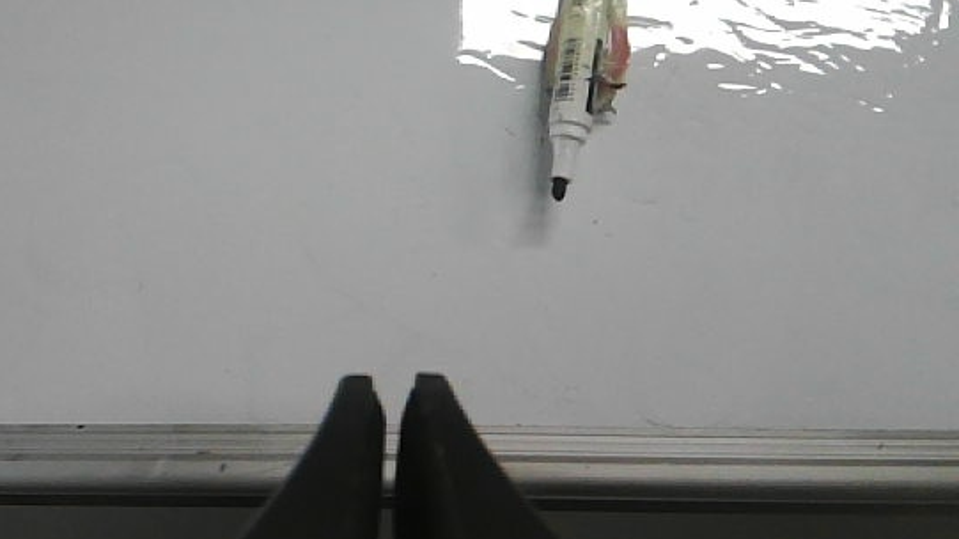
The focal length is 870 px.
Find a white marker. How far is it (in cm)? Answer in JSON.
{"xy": [591, 29], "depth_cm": 30.1}
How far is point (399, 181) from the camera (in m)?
0.311
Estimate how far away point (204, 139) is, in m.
0.317
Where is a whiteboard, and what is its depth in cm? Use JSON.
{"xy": [185, 73], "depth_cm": 32.5}
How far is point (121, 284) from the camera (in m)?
0.301
